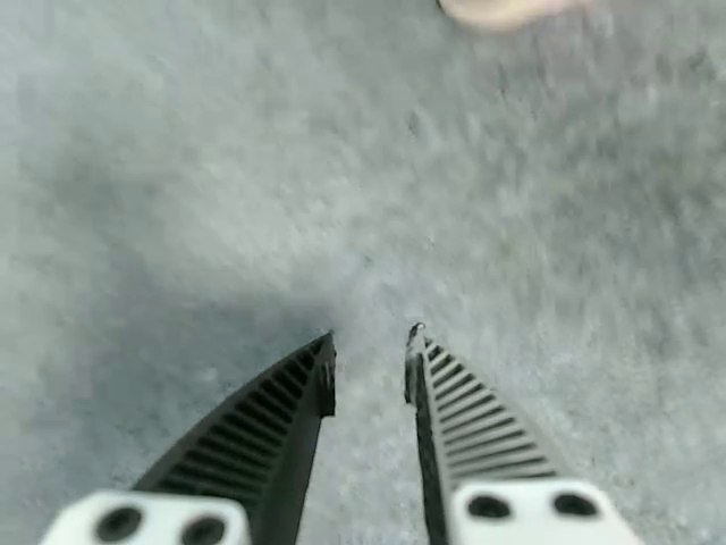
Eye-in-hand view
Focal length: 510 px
Query: What distance is the spot at pixel 303,315 from the camera at?
Result: 16.9 cm
Query: How far is the spot at pixel 67,492 from where the picture was taken?
Result: 19.3 cm
Query: How far back from the lens is the spot at pixel 121,236?
Result: 18.7 cm
Query: Please identify which of the spot at pixel 531,517 and the spot at pixel 27,229 is nearest the camera.
Result: the spot at pixel 531,517
Query: Work out how far the spot at pixel 694,261 is from the camera's viewpoint.
Result: 13.8 cm
Query: So how far is the spot at pixel 471,274 from the spot at pixel 303,315?
Result: 5.6 cm
Query: Quick check: how far is the spot at pixel 67,492 from the spot at pixel 121,236?
Result: 9.9 cm
Query: Would the spot at pixel 471,274 be more than 7.5 cm from the camera in this shot? (yes/no)
Result: yes
